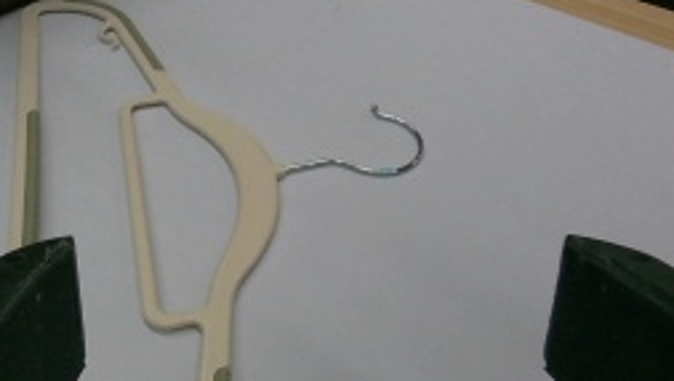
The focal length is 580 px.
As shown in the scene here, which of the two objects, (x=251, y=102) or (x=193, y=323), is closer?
(x=193, y=323)

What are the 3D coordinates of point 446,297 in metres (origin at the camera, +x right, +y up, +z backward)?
(0.044, -0.044, -0.242)

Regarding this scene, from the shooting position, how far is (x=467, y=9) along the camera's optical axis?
16.25 inches

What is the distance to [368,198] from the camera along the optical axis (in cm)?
27.9

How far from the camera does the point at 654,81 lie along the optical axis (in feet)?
1.188

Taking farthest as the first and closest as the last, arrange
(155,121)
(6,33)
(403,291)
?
(6,33) > (155,121) > (403,291)

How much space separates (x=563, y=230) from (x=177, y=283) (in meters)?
0.173

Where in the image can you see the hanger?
[219,217]

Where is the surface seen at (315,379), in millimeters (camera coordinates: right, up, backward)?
(-8, -70, -210)

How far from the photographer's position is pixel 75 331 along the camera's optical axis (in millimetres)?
91

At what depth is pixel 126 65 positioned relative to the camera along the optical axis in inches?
13.64

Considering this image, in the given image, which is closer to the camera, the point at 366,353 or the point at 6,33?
the point at 366,353

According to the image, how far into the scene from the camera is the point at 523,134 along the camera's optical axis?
0.320 metres

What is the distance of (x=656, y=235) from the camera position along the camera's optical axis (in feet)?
0.901

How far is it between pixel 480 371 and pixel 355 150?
5.09 inches

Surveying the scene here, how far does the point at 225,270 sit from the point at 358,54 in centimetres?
18.2

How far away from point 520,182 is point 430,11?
0.166 m

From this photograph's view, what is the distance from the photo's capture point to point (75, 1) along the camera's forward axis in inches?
15.56
